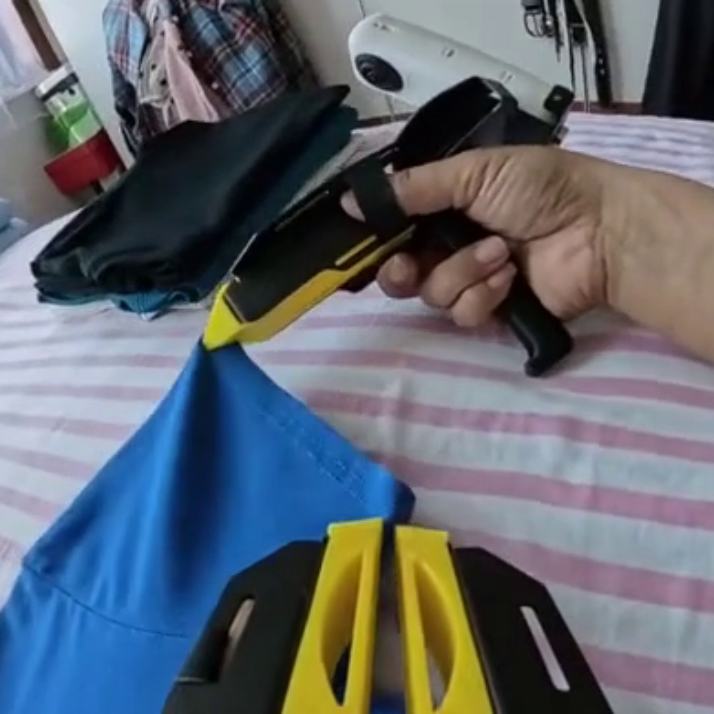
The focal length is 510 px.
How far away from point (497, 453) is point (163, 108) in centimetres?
157.6

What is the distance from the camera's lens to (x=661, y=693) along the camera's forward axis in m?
0.153

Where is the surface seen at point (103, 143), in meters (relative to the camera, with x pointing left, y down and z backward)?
(0.996, -0.923, -1.933)

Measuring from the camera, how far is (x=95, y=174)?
1991 mm

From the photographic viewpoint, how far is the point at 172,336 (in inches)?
19.52

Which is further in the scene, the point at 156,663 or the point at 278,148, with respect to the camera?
the point at 278,148

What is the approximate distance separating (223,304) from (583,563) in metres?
0.239

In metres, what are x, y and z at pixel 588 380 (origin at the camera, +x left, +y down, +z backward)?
(-0.137, 0.008, -0.291)

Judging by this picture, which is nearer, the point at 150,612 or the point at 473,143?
the point at 150,612

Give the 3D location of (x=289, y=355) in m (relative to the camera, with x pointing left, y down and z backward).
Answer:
(0.051, -0.003, -0.400)

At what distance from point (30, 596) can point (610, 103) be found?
1556 mm

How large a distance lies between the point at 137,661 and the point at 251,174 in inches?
18.75

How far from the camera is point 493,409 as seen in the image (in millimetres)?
296

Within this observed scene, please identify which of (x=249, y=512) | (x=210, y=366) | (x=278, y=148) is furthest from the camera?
(x=278, y=148)

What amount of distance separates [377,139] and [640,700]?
711 millimetres

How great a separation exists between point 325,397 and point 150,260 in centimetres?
23.9

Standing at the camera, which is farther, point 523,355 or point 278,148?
point 278,148

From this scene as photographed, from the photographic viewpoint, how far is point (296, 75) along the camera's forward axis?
1412 mm

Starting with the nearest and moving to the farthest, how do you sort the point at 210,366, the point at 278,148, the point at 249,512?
the point at 249,512, the point at 210,366, the point at 278,148

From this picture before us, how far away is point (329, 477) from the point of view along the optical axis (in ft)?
0.889

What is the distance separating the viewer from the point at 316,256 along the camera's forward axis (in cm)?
29.1

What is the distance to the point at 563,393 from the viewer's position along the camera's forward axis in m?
0.290

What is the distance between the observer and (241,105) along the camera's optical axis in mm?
1389
